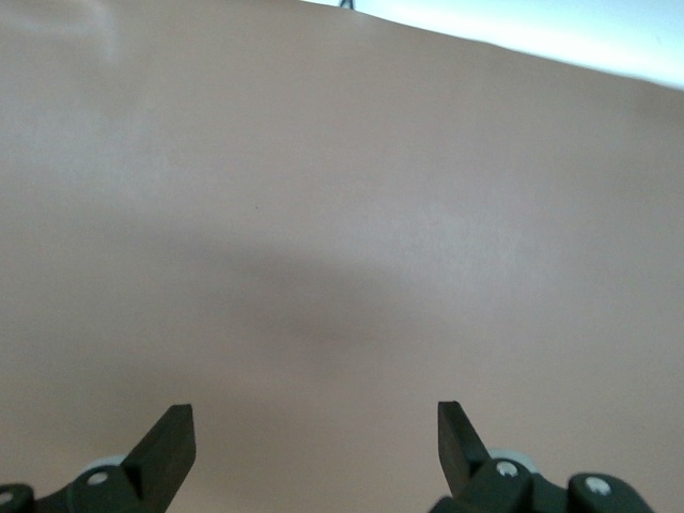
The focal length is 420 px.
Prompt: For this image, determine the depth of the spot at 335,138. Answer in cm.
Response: 55.6

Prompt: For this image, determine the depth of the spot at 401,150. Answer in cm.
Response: 54.7

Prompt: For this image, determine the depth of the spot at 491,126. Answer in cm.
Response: 53.5

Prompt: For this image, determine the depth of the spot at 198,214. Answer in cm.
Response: 57.6

